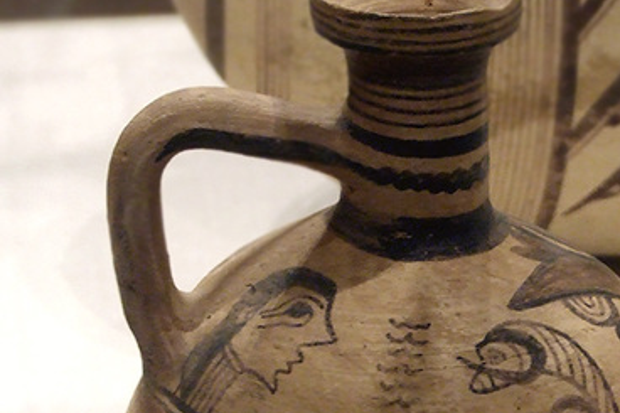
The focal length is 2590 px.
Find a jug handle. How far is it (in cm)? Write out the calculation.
Position in the image: (142, 196)
Edges: (125, 314), (256, 95)
Span in pixels = √((256 − 125)² + (314 − 95)²) = 255 px
Physical span ≈ 4.7 cm
Depth = focal length × physical span ÷ span in pixels = 2590 × 4.7 ÷ 255 = 47.7 cm
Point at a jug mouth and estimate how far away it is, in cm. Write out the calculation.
Position in the image: (415, 4)
Edges: (310, 4), (519, 5)
Span in pixels = √((519 − 310)² + (5 − 4)²) = 209 px
Physical span ≈ 3.8 cm
Depth = focal length × physical span ÷ span in pixels = 2590 × 3.8 ÷ 209 = 47.1 cm
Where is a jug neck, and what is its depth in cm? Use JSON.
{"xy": [415, 98], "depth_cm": 46.7}
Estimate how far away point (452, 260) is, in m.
0.474
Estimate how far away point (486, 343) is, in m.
0.465
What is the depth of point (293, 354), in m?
0.466
